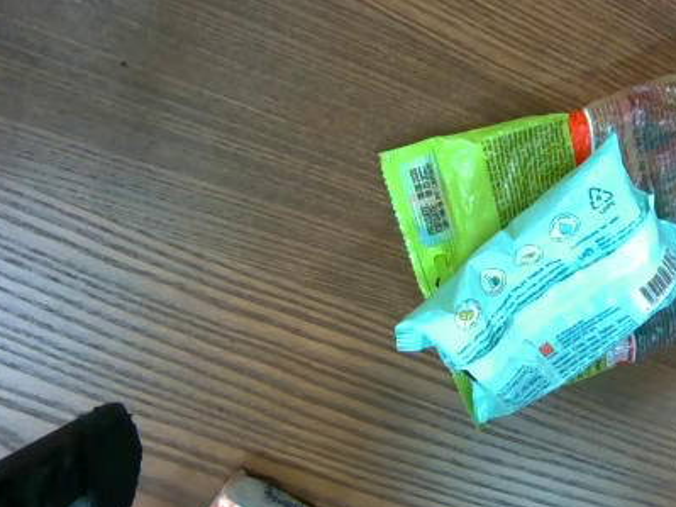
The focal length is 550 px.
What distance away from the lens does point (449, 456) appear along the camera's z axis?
0.935 feet

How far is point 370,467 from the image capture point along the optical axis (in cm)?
28.4

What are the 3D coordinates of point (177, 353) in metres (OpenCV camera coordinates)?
(-0.071, 0.045, 0.261)

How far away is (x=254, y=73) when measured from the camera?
0.226 m

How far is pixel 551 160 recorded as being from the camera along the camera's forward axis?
22.3 cm

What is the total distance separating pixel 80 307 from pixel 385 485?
17.0 cm

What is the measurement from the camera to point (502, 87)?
0.230m

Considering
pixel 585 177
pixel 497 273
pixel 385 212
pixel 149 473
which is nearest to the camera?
pixel 585 177

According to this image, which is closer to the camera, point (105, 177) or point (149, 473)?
point (105, 177)

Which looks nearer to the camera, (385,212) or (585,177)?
(585,177)

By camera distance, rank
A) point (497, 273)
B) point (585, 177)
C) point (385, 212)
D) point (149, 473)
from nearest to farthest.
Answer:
point (585, 177)
point (497, 273)
point (385, 212)
point (149, 473)

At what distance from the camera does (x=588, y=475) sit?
0.963 feet

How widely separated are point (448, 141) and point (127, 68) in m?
0.130

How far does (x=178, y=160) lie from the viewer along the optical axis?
236 mm

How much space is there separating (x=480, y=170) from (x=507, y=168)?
12 millimetres

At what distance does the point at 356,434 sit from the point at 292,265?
9.4 cm

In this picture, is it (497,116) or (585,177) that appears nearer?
(585,177)

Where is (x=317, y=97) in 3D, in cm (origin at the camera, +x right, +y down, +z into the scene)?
(-0.8, -6.5, 23.0)

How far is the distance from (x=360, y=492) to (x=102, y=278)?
0.163 metres

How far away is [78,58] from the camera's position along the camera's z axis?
22.3 cm

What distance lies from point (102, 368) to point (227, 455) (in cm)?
7.1

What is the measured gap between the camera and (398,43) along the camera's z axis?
0.224 metres

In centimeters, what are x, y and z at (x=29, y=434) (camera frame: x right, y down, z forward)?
(-13.7, 8.2, 27.1)
